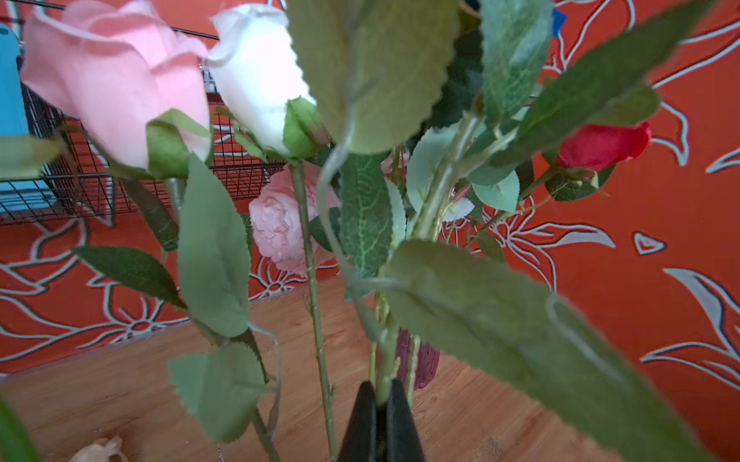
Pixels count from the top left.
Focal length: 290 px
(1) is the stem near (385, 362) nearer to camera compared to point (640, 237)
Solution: yes
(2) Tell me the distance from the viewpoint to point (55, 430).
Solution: approximately 37.5 cm
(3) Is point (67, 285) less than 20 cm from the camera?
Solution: no
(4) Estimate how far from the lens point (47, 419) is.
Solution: approximately 38.4 cm
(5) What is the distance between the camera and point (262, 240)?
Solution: approximately 20.0 cm
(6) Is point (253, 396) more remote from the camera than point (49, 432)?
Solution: no
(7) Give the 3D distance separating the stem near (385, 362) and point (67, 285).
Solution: approximately 56.9 cm
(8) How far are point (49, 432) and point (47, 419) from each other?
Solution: approximately 2.1 cm
